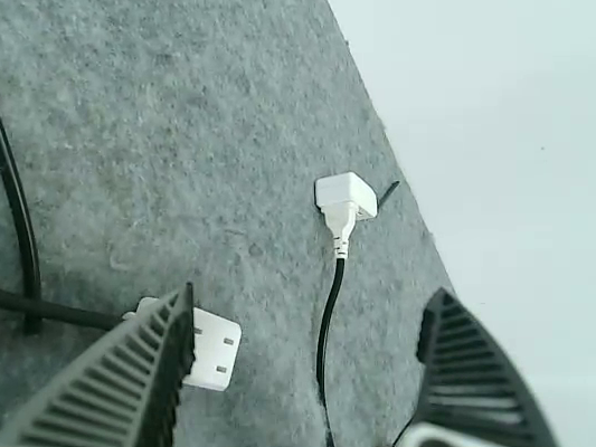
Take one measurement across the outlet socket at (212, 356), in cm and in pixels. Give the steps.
Actual size ≈ 2.9 cm
Endpoints: (208, 388), (218, 316)
Size in pixels = √((218 - 208)² + (388 - 316)²) = 73 px
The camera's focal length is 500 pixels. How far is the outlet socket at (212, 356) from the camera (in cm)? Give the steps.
Distance from the camera = focal length · actual size / size in pixels = 500 · 2.9 / 73 = 19.9 cm
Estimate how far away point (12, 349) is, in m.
0.159
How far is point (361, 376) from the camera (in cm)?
37.2
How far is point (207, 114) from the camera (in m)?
0.263
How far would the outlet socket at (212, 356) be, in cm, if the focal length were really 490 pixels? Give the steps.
Distance from the camera = focal length · actual size / size in pixels = 490 · 2.9 / 73 = 19.5 cm
